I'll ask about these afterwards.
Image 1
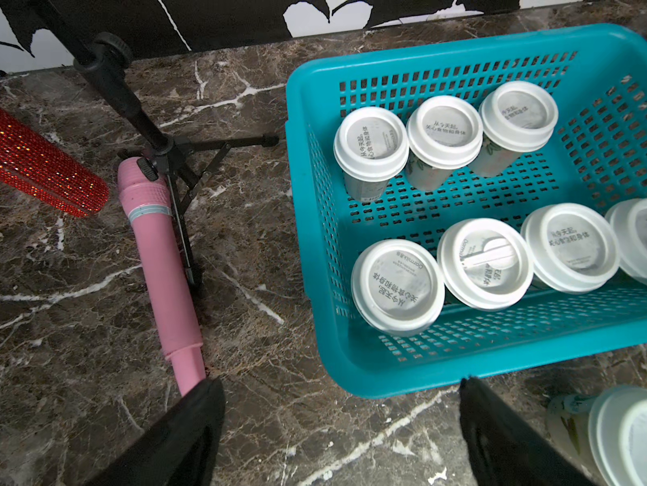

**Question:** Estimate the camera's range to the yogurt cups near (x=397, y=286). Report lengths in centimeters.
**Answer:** 20.4 cm.

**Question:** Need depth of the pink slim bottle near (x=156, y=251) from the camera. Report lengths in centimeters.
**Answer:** 27.3 cm.

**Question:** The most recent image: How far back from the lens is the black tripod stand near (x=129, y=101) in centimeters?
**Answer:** 21.1 cm.

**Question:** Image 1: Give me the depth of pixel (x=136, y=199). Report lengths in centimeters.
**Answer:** 28.3 cm.

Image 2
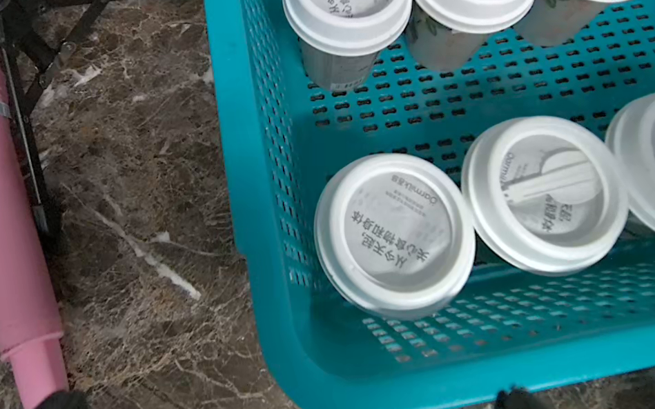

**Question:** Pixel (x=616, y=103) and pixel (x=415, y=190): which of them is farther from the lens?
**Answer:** Pixel (x=616, y=103).

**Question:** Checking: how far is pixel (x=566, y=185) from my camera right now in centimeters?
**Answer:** 22.6 cm.

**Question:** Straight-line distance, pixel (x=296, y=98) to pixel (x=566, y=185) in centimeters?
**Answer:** 16.2 cm.

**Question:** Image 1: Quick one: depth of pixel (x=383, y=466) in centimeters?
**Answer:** 23.4 cm.

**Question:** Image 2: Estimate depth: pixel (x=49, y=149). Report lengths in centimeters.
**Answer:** 29.0 cm.

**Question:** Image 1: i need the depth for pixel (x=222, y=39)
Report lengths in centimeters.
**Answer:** 41.9 cm.

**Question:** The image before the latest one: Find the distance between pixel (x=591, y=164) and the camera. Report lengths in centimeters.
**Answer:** 28.6 cm.

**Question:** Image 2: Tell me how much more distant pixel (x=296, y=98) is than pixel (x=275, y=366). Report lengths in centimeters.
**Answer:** 13.5 cm.

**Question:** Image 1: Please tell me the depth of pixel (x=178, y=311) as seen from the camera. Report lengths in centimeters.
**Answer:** 26.0 cm.

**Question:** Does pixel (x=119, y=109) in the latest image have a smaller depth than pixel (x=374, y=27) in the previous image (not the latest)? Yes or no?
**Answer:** Yes.

